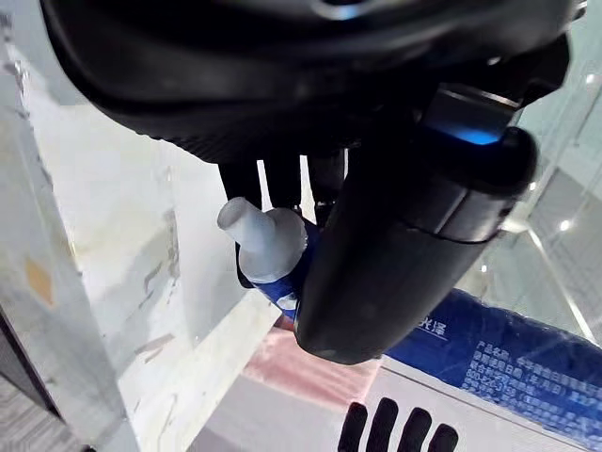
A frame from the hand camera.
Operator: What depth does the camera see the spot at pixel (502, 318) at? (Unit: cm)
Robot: 11 cm
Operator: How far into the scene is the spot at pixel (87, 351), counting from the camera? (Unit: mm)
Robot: 251 mm
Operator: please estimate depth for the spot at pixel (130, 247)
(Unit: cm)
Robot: 24 cm
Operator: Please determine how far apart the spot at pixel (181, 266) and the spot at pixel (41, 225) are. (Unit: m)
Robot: 0.15 m
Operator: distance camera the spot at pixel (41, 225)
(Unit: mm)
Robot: 178 mm
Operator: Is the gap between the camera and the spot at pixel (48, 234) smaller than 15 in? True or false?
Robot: True
